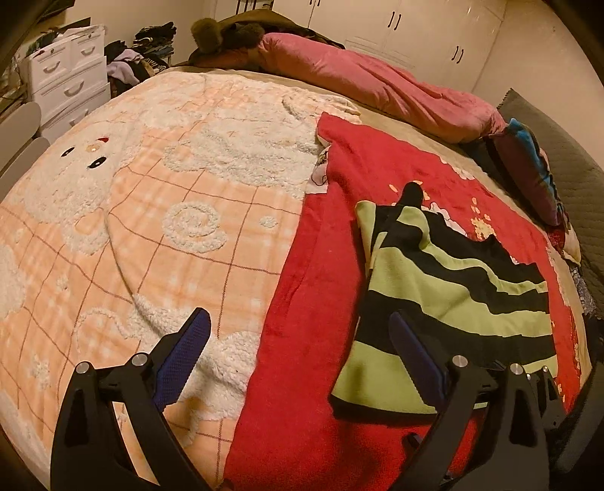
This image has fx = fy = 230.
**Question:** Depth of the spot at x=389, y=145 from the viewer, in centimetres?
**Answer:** 39.4

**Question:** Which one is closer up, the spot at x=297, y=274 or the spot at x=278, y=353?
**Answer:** spot at x=278, y=353

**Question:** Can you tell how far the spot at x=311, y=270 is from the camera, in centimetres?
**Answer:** 20.2

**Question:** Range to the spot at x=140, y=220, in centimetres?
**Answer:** 20.0

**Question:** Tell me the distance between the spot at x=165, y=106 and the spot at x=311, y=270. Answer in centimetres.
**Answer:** 46.1

